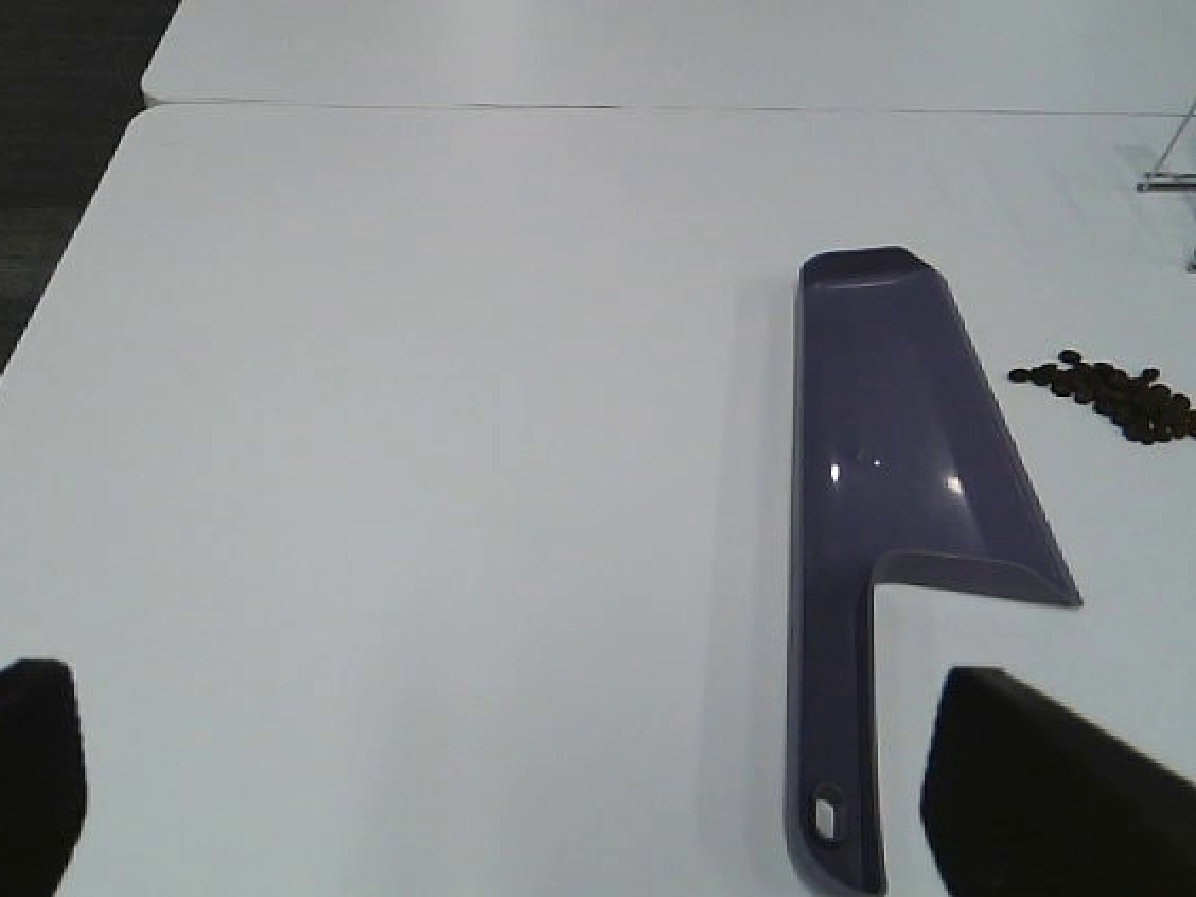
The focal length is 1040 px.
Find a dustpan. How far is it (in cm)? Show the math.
Position in the image: (900, 469)
Opposite edges: (792, 573), (1072, 579)
Apparent size = sqrt((1072 - 792)^2 + (579 - 573)^2) = 280 px
True size ≈ 11.1 cm
Distance from the camera = focal length * true size / apparent size = 1040 * 11.1 / 280 = 41.2 cm
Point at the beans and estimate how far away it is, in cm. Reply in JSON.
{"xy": [1112, 391], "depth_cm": 49.5}
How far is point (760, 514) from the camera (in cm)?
45.3
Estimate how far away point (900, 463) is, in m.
0.459
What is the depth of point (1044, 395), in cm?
49.5
